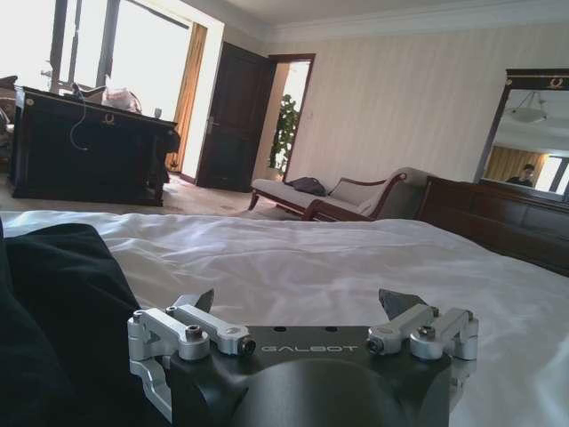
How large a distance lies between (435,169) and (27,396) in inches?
141.47

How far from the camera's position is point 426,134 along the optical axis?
3.427m

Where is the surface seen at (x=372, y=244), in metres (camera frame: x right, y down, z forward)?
(0.225, 0.067, 0.849)

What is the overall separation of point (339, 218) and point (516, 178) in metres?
2.019

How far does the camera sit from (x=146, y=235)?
0.594 metres

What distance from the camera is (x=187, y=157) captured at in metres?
5.049

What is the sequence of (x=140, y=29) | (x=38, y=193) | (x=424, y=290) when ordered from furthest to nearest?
(x=140, y=29) > (x=38, y=193) > (x=424, y=290)

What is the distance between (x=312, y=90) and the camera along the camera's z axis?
4479 millimetres

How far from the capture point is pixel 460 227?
2734 millimetres

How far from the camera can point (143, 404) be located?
0.806ft

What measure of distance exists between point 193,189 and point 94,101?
1.892 m

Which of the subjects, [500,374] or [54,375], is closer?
[54,375]

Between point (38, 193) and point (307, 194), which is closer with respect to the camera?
point (38, 193)

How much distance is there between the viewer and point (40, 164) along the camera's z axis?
2606 mm

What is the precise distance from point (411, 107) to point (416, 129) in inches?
9.72

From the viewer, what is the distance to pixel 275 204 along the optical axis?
4.561 meters

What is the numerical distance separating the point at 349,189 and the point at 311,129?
107.8 centimetres

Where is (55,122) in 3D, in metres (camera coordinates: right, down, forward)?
(-1.688, -0.707, 2.581)

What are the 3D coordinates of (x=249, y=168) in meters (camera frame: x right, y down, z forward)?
(-0.478, -0.731, 5.304)

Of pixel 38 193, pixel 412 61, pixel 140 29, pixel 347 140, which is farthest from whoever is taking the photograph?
pixel 140 29

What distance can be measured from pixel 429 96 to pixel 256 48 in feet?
8.781

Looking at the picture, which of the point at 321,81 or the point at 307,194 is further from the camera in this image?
the point at 321,81

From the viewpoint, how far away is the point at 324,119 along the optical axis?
4.334 meters
